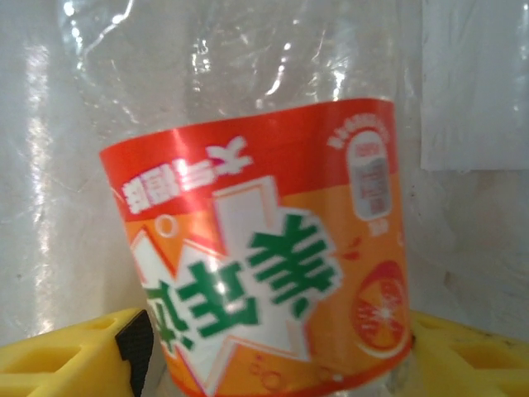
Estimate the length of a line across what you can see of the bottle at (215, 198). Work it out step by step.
Actual span ≈ 5.7 cm
Edge pixels: (116, 202), (398, 191)
Span in the image = √((398 − 116)² + (202 − 191)²) = 282 px
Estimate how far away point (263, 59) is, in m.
0.098
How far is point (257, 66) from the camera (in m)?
0.098
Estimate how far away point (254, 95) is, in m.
0.098
